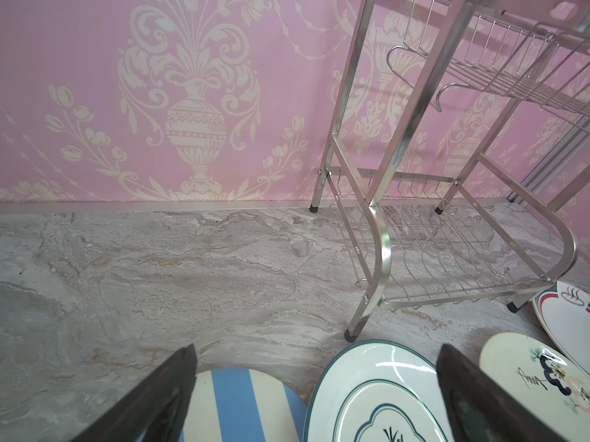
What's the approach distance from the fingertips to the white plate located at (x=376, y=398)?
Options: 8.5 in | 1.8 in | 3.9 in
3.9 in

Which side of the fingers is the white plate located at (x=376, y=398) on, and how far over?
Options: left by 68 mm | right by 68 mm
right by 68 mm

